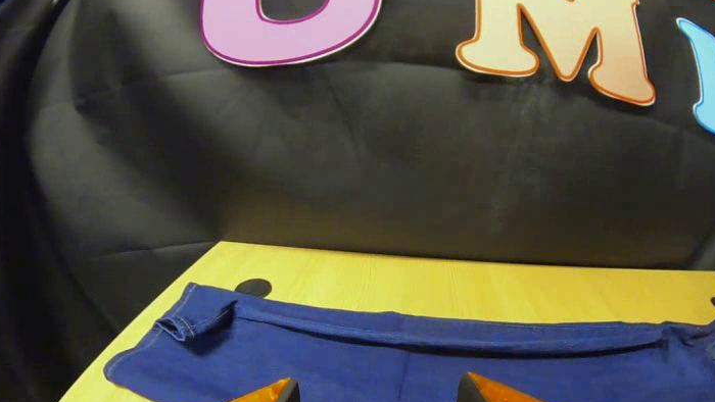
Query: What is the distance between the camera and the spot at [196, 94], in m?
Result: 0.440 m.
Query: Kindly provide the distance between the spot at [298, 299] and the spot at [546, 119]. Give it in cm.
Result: 43.6 cm.
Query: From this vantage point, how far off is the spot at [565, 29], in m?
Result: 0.313 m.
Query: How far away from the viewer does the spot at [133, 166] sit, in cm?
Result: 49.6 cm.
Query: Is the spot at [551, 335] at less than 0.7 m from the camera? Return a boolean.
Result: True
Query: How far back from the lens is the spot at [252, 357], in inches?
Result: 11.5 in.
